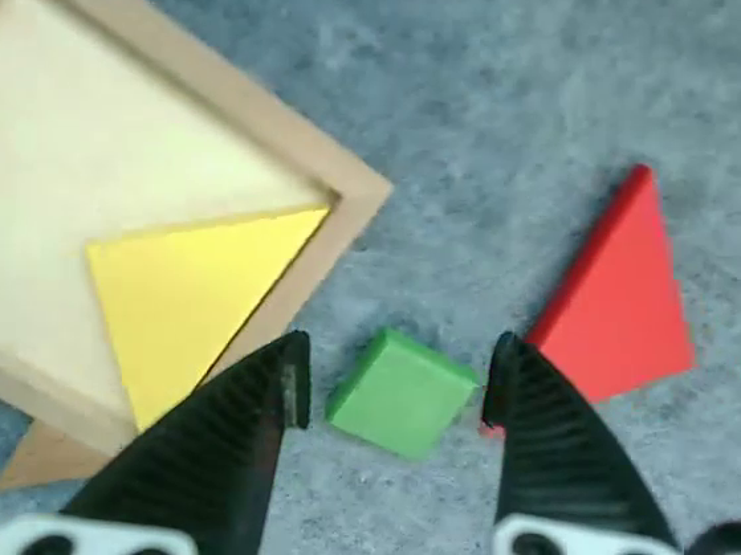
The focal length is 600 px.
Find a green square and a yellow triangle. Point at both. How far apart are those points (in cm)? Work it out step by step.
Green square: pixel (406, 392), depth: about 18.3 cm
Yellow triangle: pixel (179, 290), depth: about 17.1 cm
Gap across the image: about 7.4 cm
Depth gap = 18.3 - 17.1 = 1.2 cm
Total distance = sqrt(gap across the image^2 + depth gap^2) = sqrt(7.4^2 + 1.2^2) = 7.5 cm
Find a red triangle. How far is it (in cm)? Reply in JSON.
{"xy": [613, 329], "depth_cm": 17.8}
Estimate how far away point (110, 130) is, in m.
0.163
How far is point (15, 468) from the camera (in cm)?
19.1
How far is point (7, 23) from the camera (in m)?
0.154
